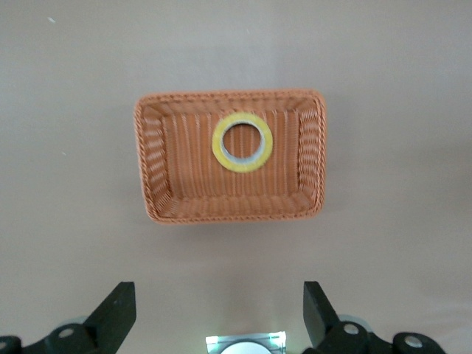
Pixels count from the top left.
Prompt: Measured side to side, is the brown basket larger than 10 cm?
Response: Yes.

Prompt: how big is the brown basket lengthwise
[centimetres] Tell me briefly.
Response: Probably 34.0 cm.

